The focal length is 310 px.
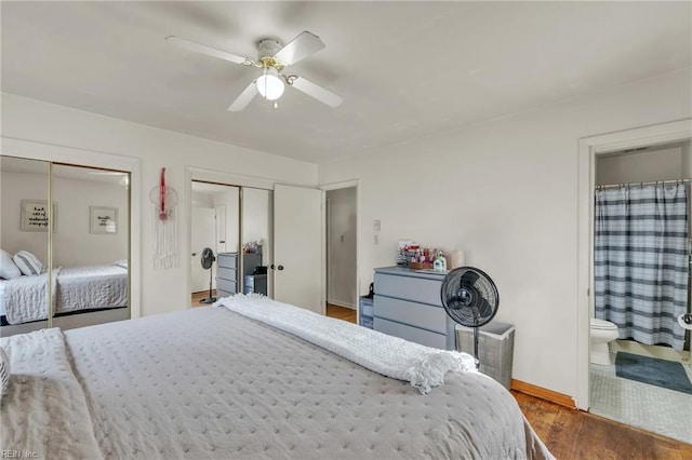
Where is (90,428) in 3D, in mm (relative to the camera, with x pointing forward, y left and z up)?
(835, 693, -537)

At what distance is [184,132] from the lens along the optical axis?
2967 millimetres

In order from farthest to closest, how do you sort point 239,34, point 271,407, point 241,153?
point 241,153, point 239,34, point 271,407

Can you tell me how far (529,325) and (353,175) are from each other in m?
2.41

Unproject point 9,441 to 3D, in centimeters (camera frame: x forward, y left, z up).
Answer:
(74, 81, -51)

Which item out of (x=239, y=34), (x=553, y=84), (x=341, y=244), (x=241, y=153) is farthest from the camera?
(x=341, y=244)

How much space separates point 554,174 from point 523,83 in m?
0.76

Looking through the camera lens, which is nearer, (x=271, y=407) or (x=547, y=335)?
(x=271, y=407)

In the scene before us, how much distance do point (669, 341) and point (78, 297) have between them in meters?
5.36

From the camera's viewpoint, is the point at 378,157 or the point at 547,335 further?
the point at 378,157

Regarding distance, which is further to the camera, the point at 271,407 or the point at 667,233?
the point at 667,233

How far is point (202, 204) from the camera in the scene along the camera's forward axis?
326 cm

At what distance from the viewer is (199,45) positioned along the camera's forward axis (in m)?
1.30

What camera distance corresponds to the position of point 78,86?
2.06 m

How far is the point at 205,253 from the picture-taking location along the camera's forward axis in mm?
3332

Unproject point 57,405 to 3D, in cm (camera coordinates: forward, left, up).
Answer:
(91, 85, -52)

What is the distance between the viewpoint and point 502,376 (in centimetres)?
235

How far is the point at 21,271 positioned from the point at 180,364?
1981 mm

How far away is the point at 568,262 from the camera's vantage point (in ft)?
7.49

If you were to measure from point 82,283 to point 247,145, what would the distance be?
6.40ft

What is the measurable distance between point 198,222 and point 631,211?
14.5 ft

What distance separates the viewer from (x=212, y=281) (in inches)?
135

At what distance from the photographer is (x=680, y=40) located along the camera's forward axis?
1.59 metres
